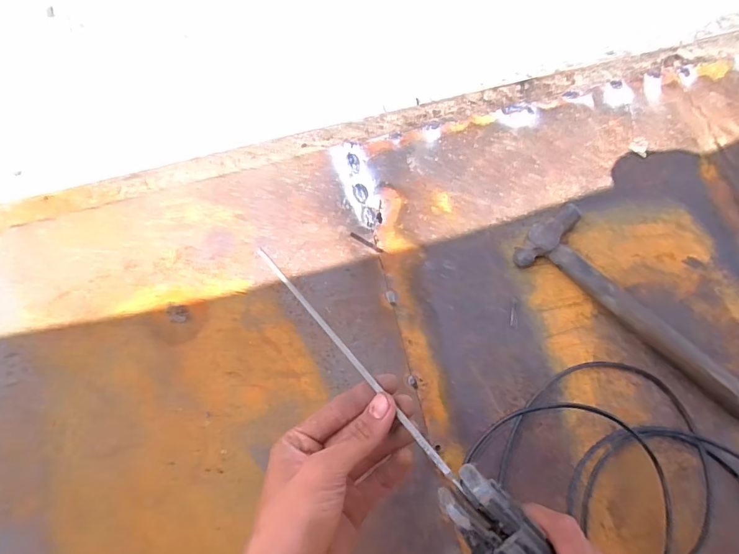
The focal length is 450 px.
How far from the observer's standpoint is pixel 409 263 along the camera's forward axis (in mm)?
498

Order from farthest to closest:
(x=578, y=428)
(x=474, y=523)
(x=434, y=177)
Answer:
(x=434, y=177)
(x=578, y=428)
(x=474, y=523)

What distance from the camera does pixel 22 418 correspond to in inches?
18.13

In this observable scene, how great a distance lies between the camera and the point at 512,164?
53.0 cm

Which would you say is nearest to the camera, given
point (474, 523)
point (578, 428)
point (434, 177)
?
point (474, 523)

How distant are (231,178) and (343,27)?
220.7 centimetres

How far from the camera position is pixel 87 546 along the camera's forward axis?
1.399ft

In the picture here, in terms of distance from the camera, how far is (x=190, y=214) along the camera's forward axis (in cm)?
52.2

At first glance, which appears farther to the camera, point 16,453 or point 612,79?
point 612,79

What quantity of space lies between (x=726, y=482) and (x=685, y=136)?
383 mm

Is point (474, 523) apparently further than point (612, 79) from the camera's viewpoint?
No

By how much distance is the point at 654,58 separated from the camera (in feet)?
1.90

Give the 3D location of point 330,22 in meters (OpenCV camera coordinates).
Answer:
(-0.205, -1.350, 2.364)

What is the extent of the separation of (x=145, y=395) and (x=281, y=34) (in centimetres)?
237.3

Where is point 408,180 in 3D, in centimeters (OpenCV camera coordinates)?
(4.6, -11.3, 52.5)

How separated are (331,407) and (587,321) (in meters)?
0.32

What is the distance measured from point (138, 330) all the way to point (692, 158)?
659 millimetres

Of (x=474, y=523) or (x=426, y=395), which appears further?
(x=426, y=395)

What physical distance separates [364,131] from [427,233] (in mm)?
157

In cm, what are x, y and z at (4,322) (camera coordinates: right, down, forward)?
(-39.6, 4.9, 48.5)

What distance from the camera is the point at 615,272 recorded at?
493 mm

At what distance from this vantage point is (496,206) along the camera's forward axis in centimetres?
52.1

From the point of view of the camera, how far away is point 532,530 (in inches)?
9.89
